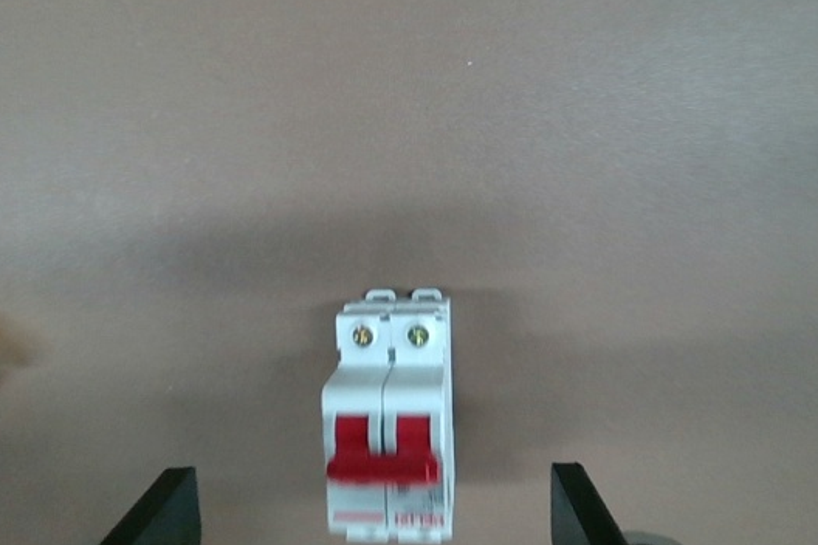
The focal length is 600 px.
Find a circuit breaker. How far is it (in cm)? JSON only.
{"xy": [391, 434], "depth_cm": 17.5}
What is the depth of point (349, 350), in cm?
19.3
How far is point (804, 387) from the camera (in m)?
0.223
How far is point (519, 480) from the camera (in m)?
0.239
